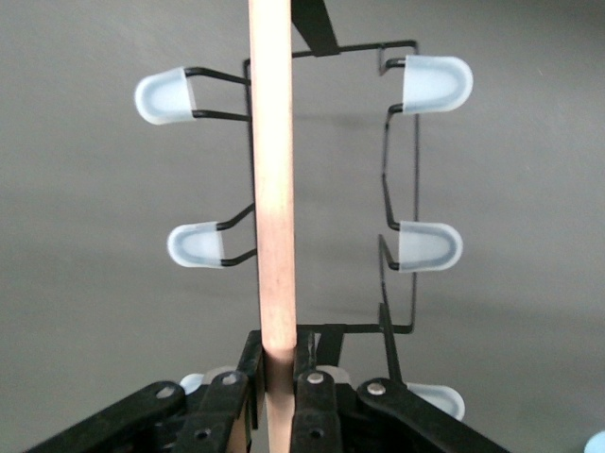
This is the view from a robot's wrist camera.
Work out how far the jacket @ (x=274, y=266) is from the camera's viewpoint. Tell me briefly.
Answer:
I can't find the jacket in this picture.
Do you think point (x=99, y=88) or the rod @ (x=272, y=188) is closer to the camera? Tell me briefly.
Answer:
The rod @ (x=272, y=188), by the look of it.
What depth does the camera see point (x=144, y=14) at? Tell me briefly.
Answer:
Depth: 16.0 inches.
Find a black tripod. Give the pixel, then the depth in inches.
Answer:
I don't see a black tripod.
